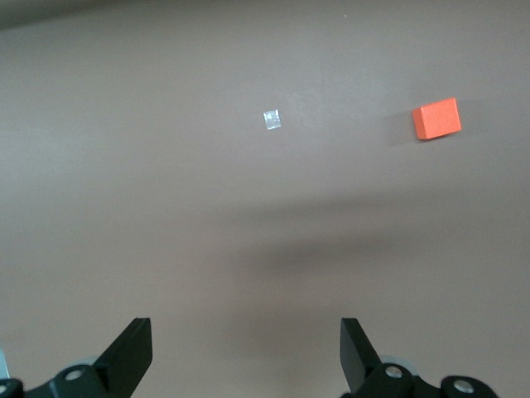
Moving forward 10cm along where it's aimed, does the hand stay short of the block at 436,119? Answer in JSON. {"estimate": true}
The block at 436,119 — left of the gripper or not? Answer in JSON. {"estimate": false}
Going by the picture from the wrist, should the gripper shift up or shift down to point at the block at 436,119? Answer in JSON. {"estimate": "up"}
